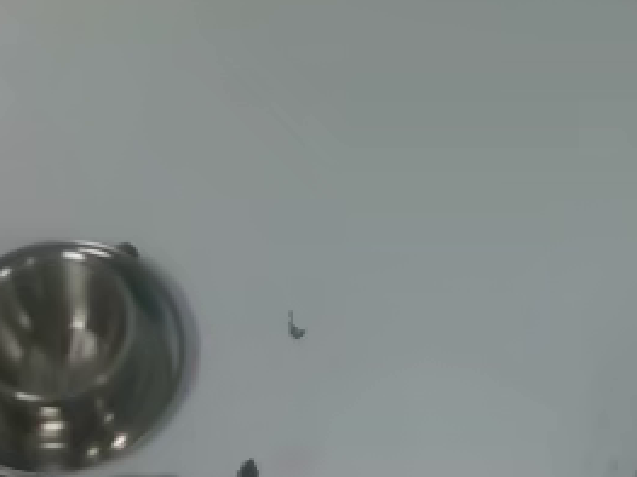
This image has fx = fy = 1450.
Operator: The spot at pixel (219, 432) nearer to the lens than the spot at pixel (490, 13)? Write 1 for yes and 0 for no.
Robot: 1
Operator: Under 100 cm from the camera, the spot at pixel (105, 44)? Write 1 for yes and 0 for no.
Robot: 1
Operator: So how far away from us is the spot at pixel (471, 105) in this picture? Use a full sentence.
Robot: Looking through the camera, the spot at pixel (471, 105) is about 61.8 cm away.
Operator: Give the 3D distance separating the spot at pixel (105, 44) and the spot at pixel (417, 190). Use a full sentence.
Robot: The vector from the spot at pixel (105, 44) to the spot at pixel (417, 190) has a length of 14.9 cm.
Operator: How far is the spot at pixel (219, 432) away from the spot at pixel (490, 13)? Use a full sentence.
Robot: The estimated distance from the spot at pixel (490, 13) to the spot at pixel (219, 432) is 22.6 cm.
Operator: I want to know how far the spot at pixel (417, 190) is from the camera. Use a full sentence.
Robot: Seen from the camera, the spot at pixel (417, 190) lies at a depth of 59.7 cm.
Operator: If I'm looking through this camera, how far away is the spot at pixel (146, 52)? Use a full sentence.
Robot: From where the picture was taken, the spot at pixel (146, 52) is about 62.3 cm away.
